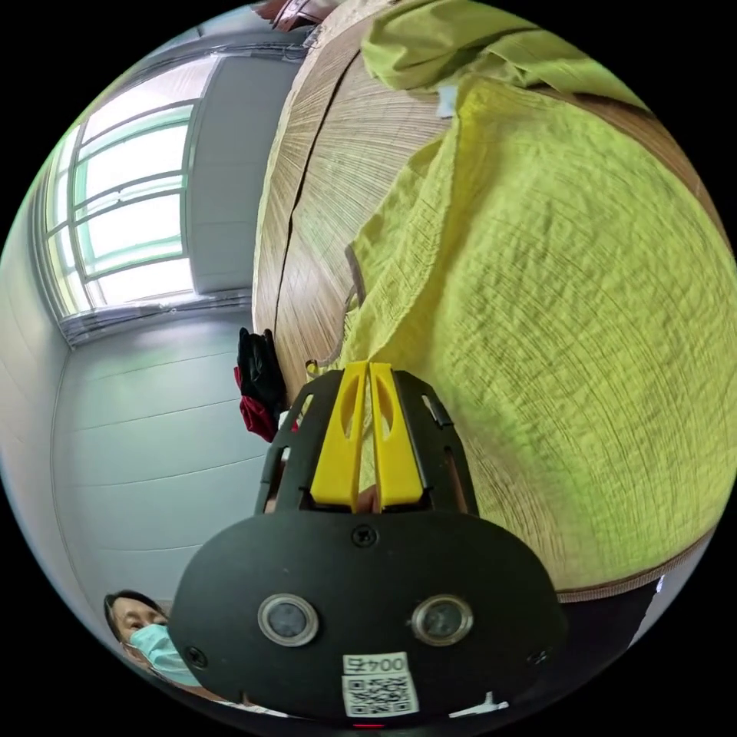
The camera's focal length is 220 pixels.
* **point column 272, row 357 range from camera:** 90 cm
